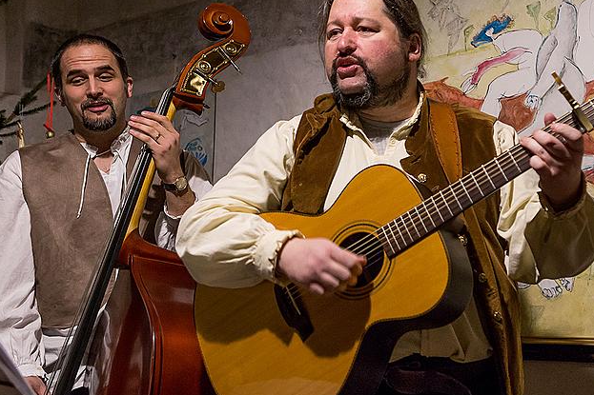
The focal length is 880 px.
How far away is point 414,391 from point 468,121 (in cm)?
70

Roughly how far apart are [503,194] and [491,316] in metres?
0.32

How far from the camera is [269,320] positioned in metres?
2.20

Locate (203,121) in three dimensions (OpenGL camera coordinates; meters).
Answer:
(-0.42, 0.35, -3.98)

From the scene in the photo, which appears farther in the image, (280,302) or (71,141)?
(71,141)

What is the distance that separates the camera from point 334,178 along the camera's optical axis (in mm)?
2311

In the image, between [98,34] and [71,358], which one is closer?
[71,358]

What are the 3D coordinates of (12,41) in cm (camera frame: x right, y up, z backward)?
(-160, 88, -495)

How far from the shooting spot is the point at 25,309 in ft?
9.30

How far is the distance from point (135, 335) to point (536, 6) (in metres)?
1.62

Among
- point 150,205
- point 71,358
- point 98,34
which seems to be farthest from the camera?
point 98,34

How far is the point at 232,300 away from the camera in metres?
2.28

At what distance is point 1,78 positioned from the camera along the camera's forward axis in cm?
487

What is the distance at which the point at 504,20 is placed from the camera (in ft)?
9.51

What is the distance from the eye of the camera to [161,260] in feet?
8.33

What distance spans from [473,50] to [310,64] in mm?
800

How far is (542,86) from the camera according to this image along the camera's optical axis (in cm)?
278

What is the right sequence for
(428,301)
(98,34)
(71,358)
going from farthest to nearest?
(98,34) → (71,358) → (428,301)

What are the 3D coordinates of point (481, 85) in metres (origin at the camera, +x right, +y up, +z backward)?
(0.62, 0.38, -2.93)

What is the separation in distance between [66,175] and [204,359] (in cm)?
107

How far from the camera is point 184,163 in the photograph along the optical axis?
3042 mm

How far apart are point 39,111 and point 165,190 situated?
84.4 inches

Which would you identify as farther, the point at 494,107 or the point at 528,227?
the point at 494,107
